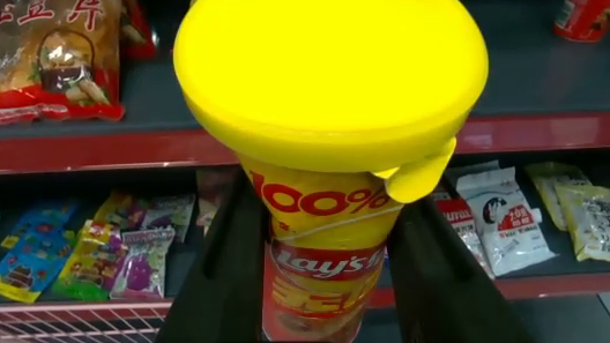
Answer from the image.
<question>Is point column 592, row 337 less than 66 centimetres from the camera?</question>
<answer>Nope.</answer>
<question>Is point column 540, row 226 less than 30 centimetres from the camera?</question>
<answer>Nope.</answer>
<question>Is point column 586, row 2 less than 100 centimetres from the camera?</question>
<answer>Yep.</answer>
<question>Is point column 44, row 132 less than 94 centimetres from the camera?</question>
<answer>Yep.</answer>
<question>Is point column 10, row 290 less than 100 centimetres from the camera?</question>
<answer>Yep.</answer>
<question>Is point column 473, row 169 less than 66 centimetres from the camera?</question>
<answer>Nope.</answer>
